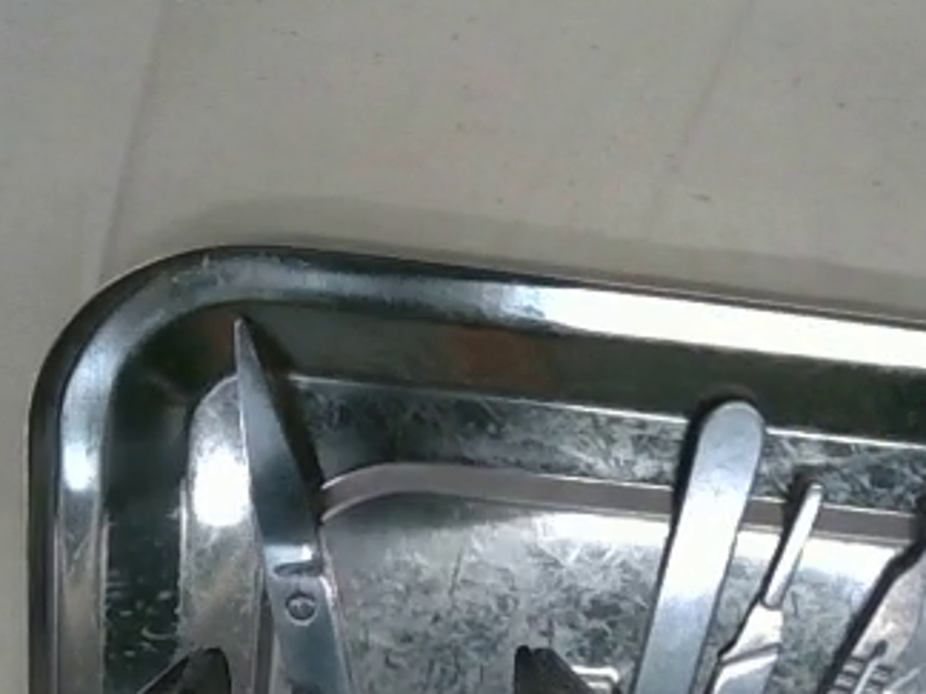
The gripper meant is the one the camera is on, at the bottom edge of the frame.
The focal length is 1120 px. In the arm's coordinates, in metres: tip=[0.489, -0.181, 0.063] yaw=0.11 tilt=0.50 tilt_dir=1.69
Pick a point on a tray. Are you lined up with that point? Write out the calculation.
Tray: at (75, 441)
Where the gripper would land: (383, 541)
Gap right in the picture ~ -0.049 m
Gap up in the picture ~ 0.018 m
Picture right, in the arm's axes = (cos(yaw), sin(yaw)) = (cos(0.11), sin(0.11)) = (0.994, 0.110)
Picture up, in the arm's axes = (-sin(yaw), cos(yaw)) = (-0.110, 0.994)
Move = gap right * picture right + gap up * picture up = -0.049 * (0.994, 0.110) + 0.018 * (-0.110, 0.994) = (-0.051, 0.013) m
Goal = tip + move = (0.489, -0.181) + (-0.051, 0.013) = (0.438, -0.168) m
Distance to move = sqrt((-0.051)**2 + 0.013**2) = 0.053 m
Lined up (within 0.02 m)? 0.053 >= 0.02, so no
